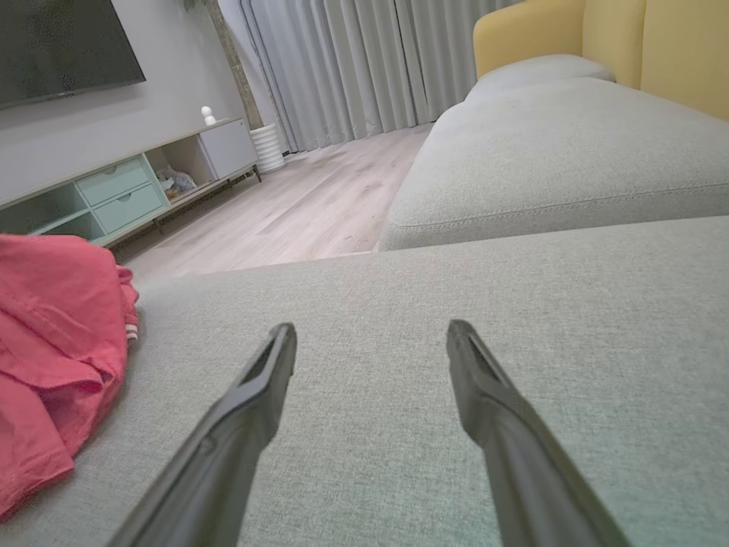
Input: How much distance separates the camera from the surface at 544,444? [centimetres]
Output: In camera coordinates, the surface at 544,444 has a depth of 6.6 centimetres.
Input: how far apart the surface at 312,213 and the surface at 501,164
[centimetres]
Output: Taking depth into account, the surface at 312,213 and the surface at 501,164 are 143.9 centimetres apart.
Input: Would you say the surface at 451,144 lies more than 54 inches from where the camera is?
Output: no
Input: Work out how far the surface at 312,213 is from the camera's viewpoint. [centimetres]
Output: The surface at 312,213 lies at roughly 194.7 centimetres from the camera.
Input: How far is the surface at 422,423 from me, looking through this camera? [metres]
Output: Seen from the camera, the surface at 422,423 lies at a depth of 0.177 metres.
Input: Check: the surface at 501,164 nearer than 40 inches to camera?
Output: yes
